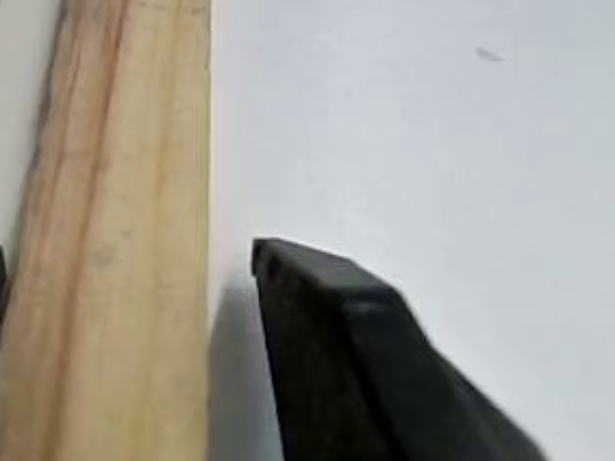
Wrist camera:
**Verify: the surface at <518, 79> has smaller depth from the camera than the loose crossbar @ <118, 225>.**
no

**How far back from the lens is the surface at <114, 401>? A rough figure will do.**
Around 80 millimeters.

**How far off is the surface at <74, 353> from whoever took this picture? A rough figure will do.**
I'd estimate 82 millimeters.

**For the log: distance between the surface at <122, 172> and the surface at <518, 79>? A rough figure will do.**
Estimated: 86 millimeters.

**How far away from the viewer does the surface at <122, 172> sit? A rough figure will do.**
The camera is 96 millimeters from the surface at <122, 172>.

